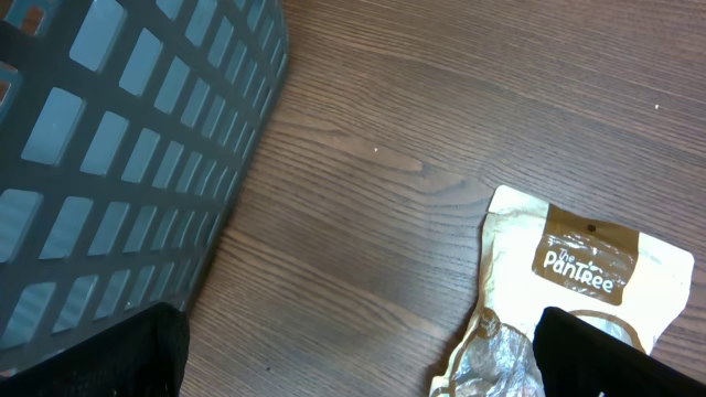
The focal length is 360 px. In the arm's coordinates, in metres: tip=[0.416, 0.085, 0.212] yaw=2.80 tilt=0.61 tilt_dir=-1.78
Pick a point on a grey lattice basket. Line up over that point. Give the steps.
Grey lattice basket: at (140, 78)
Going straight down, the gripper lands at: (376, 275)
Error right in the image ≈ -0.094 m
Error up in the image ≈ 0.091 m
Image right, in the arm's axes = (cos(yaw), sin(yaw)) = (cos(2.80), sin(2.80)) = (-0.942, 0.335)
Image up, in the arm's axes = (-sin(yaw), cos(yaw)) = (-0.335, -0.942)
Move = error right × image right + error up × image up = -0.094 × (-0.942, 0.335) + 0.091 × (-0.335, -0.942) = (0.058, -0.117) m
Goal = tip + move = (0.416, 0.085) + (0.058, -0.117) = (0.474, -0.032) m
Distance to move = √(0.058² + (-0.117)²) = 0.131 m
Already lined up (within 0.02 m)? 0.131 ≥ 0.02, so no
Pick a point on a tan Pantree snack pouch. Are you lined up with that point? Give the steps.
Tan Pantree snack pouch: at (565, 260)
Going straight down, the gripper lands at: (376, 275)
Error right in the image ≈ 0.147 m
Error up in the image ≈ 0.014 m
Image right, in the arm's axes = (cos(yaw), sin(yaw)) = (cos(2.80), sin(2.80)) = (-0.942, 0.335)
Image up, in the arm's axes = (-sin(yaw), cos(yaw)) = (-0.335, -0.942)
Move = error right × image right + error up × image up = 0.147 × (-0.942, 0.335) + 0.014 × (-0.335, -0.942) = (-0.143, 0.036) m
Goal = tip + move = (0.416, 0.085) + (-0.143, 0.036) = (0.273, 0.121) m
Distance to move = √((-0.143)² + 0.036²) = 0.147 m
Lined up (within 0.02 m)? 0.147 ≥ 0.02, so no
